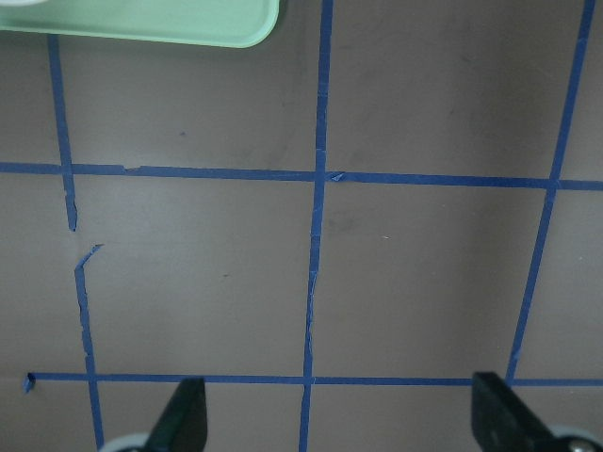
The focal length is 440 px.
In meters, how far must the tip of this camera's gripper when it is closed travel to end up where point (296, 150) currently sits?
0.290

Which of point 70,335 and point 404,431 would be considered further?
point 404,431

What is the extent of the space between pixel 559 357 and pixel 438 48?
1.220 feet

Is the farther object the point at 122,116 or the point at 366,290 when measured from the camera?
the point at 366,290

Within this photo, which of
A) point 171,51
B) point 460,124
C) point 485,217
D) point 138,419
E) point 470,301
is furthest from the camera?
point 138,419

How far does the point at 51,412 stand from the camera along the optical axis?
1.642ft

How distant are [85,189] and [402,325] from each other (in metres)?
0.356

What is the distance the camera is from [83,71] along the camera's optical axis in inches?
15.35

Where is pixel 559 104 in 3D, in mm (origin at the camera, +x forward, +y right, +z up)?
(413, 243, 116)

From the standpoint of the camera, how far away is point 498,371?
50.5 centimetres

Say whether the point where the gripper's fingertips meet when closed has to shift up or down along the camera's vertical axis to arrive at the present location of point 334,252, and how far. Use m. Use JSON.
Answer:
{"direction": "up", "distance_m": 0.032}

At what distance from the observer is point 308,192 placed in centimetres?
43.1

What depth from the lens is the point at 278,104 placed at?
40.5cm

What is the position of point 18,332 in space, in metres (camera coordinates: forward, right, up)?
(0.467, -0.305, -0.113)

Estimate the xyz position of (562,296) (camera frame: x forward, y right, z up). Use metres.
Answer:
(0.477, 0.285, -0.075)

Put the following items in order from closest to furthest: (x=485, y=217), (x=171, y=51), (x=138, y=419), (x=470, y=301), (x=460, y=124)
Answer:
(x=171, y=51) < (x=460, y=124) < (x=485, y=217) < (x=470, y=301) < (x=138, y=419)

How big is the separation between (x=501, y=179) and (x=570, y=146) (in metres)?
0.072

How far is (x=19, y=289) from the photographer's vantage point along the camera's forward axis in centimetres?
45.2

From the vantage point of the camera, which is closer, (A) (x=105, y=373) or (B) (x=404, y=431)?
(A) (x=105, y=373)

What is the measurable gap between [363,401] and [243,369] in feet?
0.476

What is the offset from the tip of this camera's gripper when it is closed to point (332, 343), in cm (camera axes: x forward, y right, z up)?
(32.4, 2.0, -7.1)

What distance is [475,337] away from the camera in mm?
489

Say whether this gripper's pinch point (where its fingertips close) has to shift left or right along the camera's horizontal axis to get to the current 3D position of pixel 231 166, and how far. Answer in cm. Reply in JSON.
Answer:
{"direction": "left", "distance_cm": 8.1}

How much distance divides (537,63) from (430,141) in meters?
0.118

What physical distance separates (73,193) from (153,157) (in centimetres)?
8.7

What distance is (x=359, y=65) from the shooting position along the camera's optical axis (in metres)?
0.397

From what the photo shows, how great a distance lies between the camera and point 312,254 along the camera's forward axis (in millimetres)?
452
